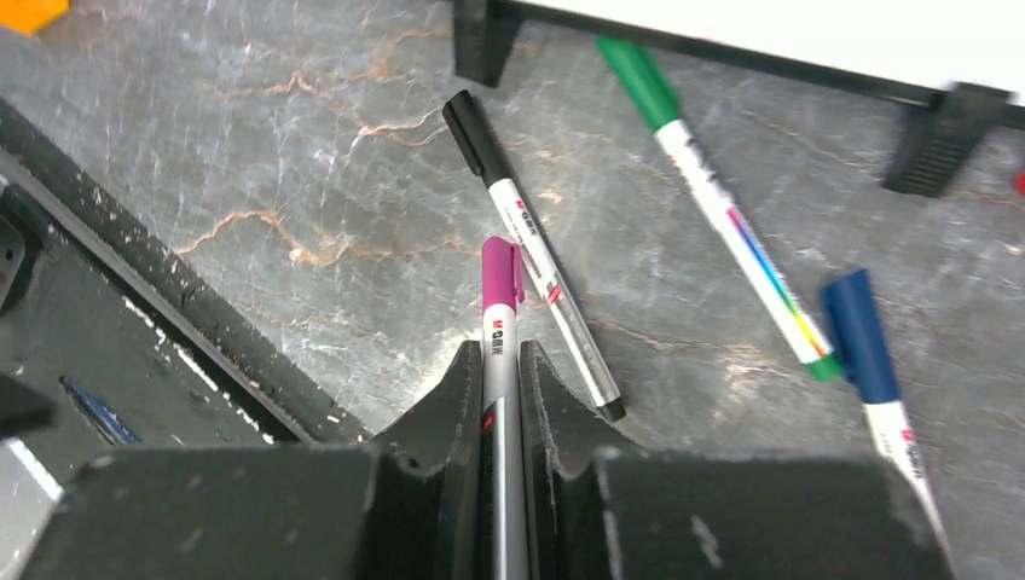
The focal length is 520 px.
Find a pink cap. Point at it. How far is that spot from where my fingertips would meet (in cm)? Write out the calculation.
Where the fingertips would meet: pixel (505, 352), depth ≈ 14.9 cm
Pink cap: pixel (499, 253), depth ≈ 18.3 cm
Ahead = object depth − fingertip depth = 18.3 − 14.9 = 3.4 cm
Right of the fingertips ≈ -0.2 cm
Down from the fingertips ≈ -3.1 cm
Straight-line distance = √(ahead² + right² + down²) = √(3.4² + (-0.2)² + (-3.1)²) = 4.6 cm
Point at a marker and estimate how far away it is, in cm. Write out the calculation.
Position in the image: (464, 115)
Edge pixels: (454, 97), (615, 419)
Span in pixels = √((615 − 454)² + (419 − 97)²) = 360 px
Real span ≈ 14.0 cm
Distance = focal length × real span / span in pixels = 520 × 14.0 / 360 = 20.2 cm
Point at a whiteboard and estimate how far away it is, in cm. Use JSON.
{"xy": [909, 41], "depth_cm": 13.8}
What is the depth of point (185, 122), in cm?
26.7
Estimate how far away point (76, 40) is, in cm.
29.3
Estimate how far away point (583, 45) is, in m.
0.200
